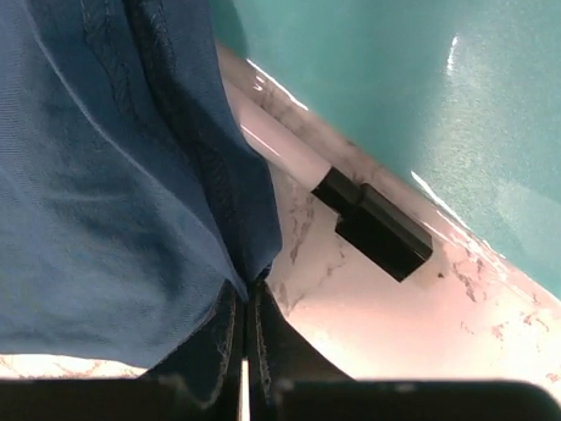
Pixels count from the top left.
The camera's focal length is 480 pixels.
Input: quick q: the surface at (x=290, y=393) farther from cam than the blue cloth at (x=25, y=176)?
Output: no
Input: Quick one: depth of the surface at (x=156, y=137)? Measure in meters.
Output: That's 0.124 meters.
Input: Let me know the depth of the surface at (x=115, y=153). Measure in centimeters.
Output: Maybe 13.2 centimeters.
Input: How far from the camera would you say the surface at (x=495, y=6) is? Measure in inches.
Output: I'd estimate 4.1 inches.
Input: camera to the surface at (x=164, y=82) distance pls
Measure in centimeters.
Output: I'd say 12.1 centimeters.
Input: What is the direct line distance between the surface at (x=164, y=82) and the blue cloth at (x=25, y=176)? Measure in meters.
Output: Roughly 0.054 meters.
